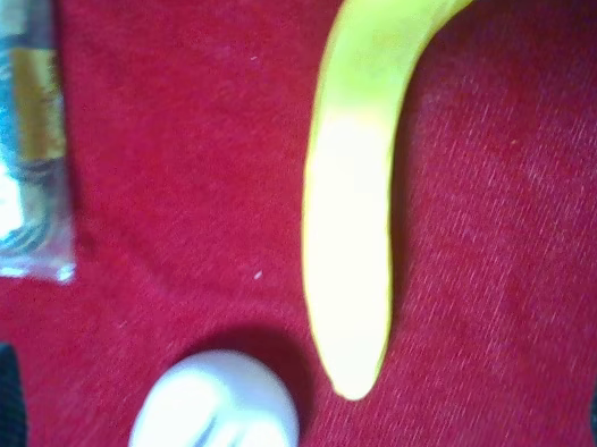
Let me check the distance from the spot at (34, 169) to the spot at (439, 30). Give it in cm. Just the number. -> 16.3
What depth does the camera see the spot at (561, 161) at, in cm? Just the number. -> 26.8
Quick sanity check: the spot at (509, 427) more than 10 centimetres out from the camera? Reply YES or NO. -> YES.
